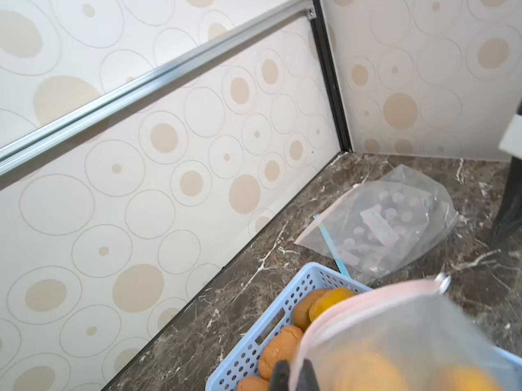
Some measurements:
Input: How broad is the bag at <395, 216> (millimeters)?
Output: 283 mm.
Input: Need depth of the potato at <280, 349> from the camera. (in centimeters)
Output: 42.4 cm.
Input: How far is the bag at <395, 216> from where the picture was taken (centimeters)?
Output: 62.4 cm.
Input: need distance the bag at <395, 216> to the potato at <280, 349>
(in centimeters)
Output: 37.4 cm.
